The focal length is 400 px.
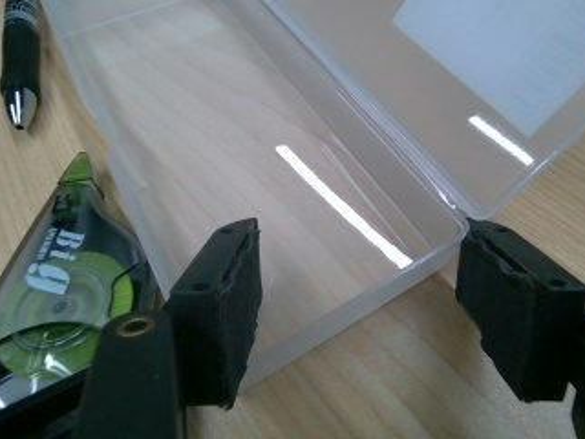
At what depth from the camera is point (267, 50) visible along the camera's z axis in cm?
16.6

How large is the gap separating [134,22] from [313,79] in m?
0.089

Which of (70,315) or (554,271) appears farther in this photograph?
(70,315)

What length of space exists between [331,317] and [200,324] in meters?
0.048

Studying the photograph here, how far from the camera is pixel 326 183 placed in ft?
0.422

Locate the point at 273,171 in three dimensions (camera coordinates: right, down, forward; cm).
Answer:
(-0.6, -1.6, 13.3)

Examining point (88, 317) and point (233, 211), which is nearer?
point (88, 317)

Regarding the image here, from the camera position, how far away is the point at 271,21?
0.579 ft

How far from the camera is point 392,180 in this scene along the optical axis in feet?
0.406

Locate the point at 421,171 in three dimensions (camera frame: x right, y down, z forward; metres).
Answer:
(0.038, -0.014, 0.114)

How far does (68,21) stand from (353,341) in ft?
0.610

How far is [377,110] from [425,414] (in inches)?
3.73

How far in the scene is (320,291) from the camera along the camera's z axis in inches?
4.32

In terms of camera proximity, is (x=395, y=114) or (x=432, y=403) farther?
(x=395, y=114)

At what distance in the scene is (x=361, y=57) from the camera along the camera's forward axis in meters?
0.159

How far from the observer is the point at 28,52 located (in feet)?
0.533

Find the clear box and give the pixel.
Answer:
(324, 138)

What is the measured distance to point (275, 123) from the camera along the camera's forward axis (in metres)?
0.144
